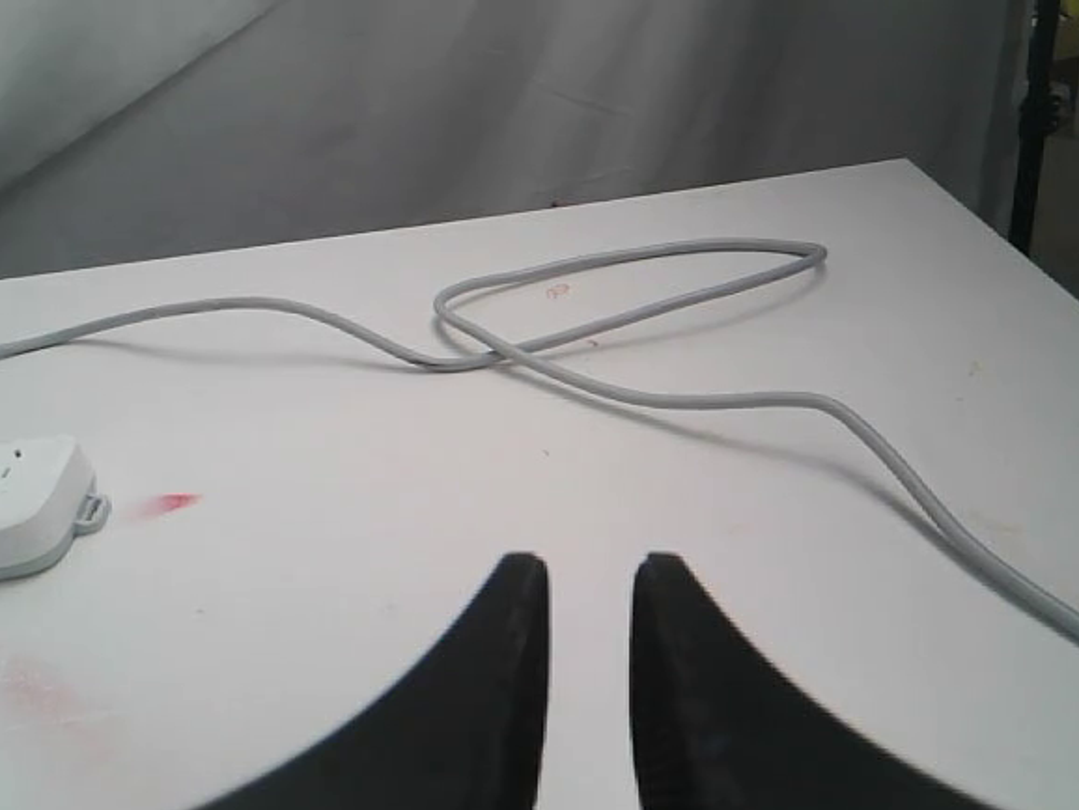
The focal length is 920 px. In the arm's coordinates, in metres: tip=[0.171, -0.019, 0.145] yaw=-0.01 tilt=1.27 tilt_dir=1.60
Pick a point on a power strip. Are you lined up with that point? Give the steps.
Power strip: pixel (28, 501)
Going straight down, the gripper lands: below the image
Gap right in the image ~ -0.245 m
Gap up in the image ~ 0.209 m
Image right, in the arm's axes = (cos(yaw), sin(yaw)) = (cos(-0.01), sin(-0.01)) = (1.000, -0.010)
Image up, in the arm's axes = (-sin(yaw), cos(yaw)) = (0.010, 1.000)
Move = gap right * image right + gap up * image up = -0.245 * (1.000, -0.010) + 0.209 * (0.010, 1.000) = (-0.243, 0.211) m
Goal = tip + move = (0.171, -0.019) + (-0.243, 0.211) = (-0.072, 0.192) m
Distance to move = sqrt((-0.243)**2 + 0.211**2) = 0.322 m
Lined up (within 0.02 m)? 0.322 >= 0.02, so no
